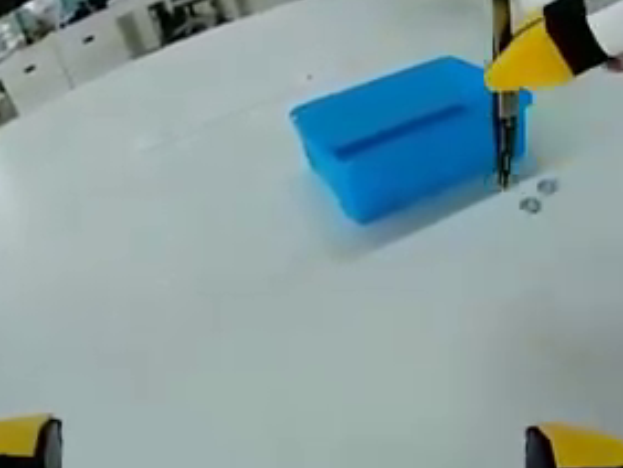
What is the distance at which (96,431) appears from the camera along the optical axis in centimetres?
24.7

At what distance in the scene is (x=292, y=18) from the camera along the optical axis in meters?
0.88

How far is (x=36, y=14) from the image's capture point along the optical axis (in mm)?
3855

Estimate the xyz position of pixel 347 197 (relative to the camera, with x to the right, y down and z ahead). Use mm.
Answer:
(26, -25, 326)

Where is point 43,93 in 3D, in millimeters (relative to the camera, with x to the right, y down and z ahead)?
(-1527, -775, 2243)

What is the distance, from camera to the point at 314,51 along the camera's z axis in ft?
2.20

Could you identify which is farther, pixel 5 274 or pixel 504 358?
pixel 5 274

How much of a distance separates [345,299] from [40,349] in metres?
0.24

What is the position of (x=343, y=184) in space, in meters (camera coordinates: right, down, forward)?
(0.022, -0.034, 0.323)

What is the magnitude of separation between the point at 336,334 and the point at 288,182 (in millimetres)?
177

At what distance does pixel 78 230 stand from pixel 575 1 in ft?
1.52

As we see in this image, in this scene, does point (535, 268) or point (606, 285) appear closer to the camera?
point (606, 285)

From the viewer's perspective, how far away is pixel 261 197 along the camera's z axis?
39.8 cm

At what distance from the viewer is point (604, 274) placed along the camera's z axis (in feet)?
0.80

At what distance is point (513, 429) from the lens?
19.4cm

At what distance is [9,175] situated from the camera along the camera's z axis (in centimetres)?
63.6

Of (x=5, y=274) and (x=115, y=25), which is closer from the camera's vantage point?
(x=5, y=274)

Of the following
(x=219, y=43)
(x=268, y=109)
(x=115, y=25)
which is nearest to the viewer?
(x=268, y=109)

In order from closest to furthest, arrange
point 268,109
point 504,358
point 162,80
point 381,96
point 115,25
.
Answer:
point 504,358
point 381,96
point 268,109
point 162,80
point 115,25

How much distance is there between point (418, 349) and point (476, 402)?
4.6 centimetres

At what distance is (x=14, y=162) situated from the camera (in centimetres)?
68.4

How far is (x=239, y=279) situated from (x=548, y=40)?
0.25 metres

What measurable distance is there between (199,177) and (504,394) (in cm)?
34.8
